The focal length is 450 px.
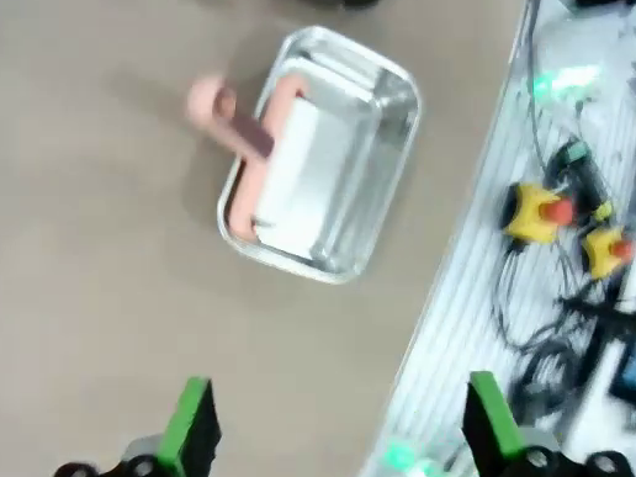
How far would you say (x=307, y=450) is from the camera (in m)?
0.422

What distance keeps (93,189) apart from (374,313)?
283 millimetres

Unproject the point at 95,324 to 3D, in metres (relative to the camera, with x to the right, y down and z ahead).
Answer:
(-0.187, 0.070, 0.340)

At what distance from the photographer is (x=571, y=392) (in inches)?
29.89

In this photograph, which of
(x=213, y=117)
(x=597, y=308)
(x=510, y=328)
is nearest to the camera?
(x=213, y=117)

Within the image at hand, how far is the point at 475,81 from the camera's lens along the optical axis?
1.469 feet

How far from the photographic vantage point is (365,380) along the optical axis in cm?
43.7

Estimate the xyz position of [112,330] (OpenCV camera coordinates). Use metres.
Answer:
(-0.174, 0.076, 0.346)

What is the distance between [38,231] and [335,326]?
0.921 feet

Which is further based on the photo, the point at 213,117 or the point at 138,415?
the point at 138,415

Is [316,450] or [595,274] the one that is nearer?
[316,450]

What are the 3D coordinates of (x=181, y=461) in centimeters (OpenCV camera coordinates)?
(-3.3, 5.3, 9.5)

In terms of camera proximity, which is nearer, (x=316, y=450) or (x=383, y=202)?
(x=383, y=202)

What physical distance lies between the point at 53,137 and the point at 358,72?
0.263 meters

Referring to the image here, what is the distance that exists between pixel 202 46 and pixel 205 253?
177 mm

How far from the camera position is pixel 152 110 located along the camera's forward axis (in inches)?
13.41

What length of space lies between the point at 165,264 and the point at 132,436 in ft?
0.537

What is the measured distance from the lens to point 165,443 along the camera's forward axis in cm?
9.8

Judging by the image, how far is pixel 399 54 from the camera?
412 mm

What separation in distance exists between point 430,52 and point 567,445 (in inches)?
32.02

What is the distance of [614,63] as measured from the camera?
1.792 ft

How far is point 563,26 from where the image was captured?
0.613 metres

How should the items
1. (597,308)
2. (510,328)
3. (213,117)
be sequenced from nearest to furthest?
(213,117)
(597,308)
(510,328)
